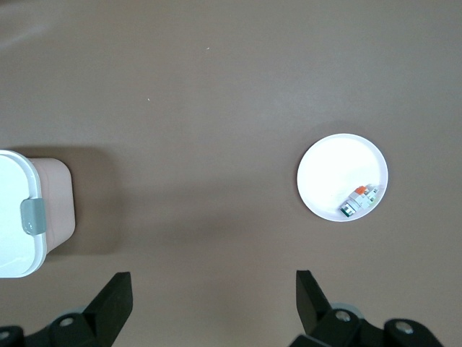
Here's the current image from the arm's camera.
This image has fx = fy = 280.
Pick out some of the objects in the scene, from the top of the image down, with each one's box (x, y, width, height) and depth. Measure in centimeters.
1. white plate: [297, 134, 91, 88], 58.7 cm
2. white plastic container: [0, 150, 75, 128], 49.6 cm

